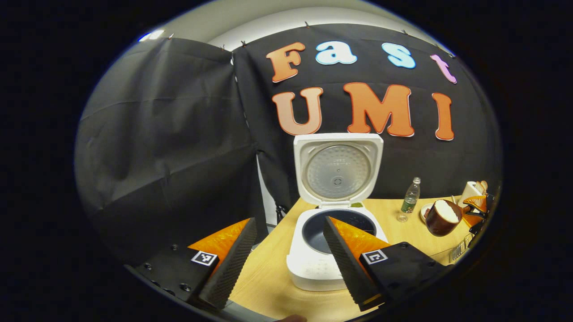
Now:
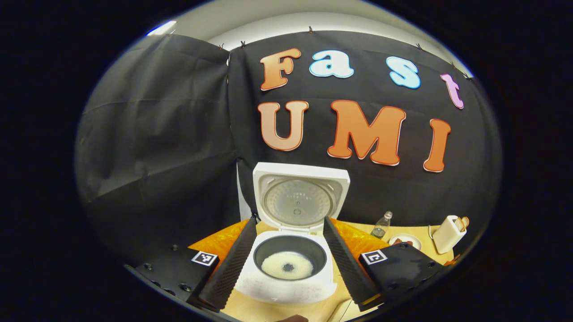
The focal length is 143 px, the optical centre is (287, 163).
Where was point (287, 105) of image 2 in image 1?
[302, 93]
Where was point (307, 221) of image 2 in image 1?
[347, 191]
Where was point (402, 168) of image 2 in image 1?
[417, 138]
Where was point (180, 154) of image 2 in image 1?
[201, 149]
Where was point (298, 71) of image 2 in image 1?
[306, 61]
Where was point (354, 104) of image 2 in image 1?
[364, 85]
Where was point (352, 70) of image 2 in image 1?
[355, 57]
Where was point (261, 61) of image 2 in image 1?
[267, 56]
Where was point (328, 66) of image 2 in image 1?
[333, 55]
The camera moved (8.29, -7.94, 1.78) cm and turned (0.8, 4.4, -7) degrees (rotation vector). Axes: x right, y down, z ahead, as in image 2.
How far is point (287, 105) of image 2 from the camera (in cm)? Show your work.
In image 1: (302, 93)
Lens distortion: too large to triangulate
Depth by eye ≈ 75.3 cm
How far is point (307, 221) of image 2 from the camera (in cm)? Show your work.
In image 1: (347, 191)
Lens distortion: too large to triangulate
Depth by eye ≈ 41.3 cm
